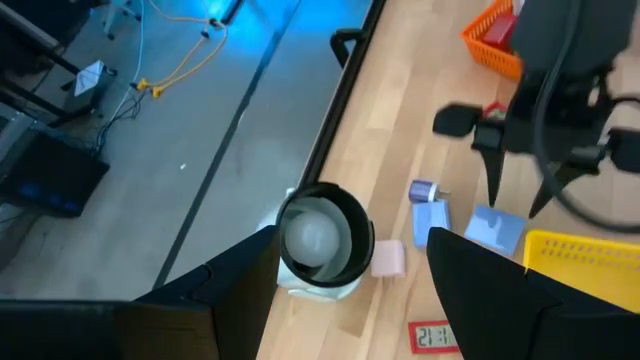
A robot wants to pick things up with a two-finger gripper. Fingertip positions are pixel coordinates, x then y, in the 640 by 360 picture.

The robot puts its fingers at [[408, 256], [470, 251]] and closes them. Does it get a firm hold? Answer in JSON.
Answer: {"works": false, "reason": "off_balance"}

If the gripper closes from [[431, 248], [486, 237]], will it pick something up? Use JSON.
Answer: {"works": false, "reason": "misses"}

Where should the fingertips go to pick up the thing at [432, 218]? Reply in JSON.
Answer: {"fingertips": [[406, 218], [458, 211]]}

